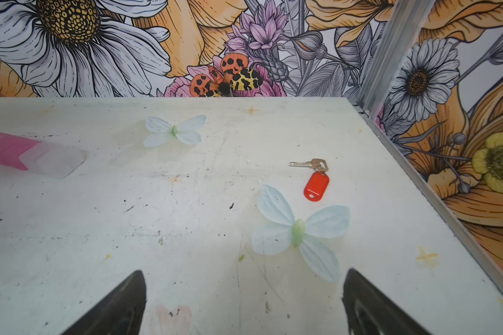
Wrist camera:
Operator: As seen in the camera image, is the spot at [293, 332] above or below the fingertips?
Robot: below
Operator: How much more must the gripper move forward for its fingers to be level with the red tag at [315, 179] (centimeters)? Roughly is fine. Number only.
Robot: 16
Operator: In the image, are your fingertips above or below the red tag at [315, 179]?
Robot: below
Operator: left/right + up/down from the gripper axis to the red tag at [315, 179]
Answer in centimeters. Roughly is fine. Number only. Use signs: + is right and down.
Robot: [9, 4]
